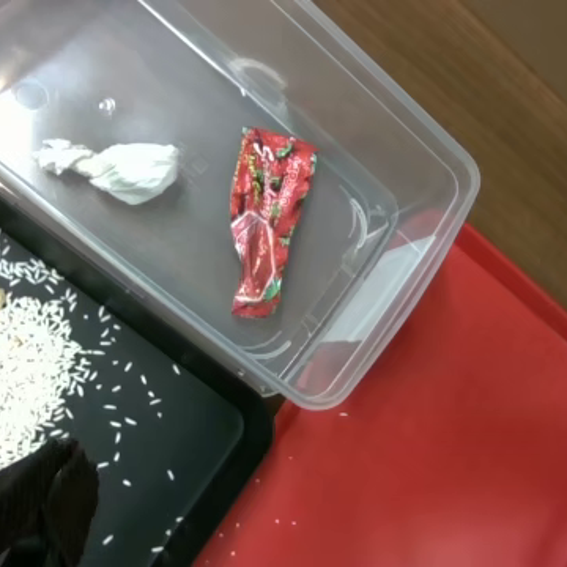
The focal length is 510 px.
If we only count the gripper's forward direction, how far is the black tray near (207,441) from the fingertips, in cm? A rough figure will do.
17 cm
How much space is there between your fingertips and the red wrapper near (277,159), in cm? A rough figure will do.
30 cm
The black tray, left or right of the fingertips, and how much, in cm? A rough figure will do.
8 cm left
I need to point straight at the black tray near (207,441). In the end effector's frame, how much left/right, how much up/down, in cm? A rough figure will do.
8 cm left / 16 cm down
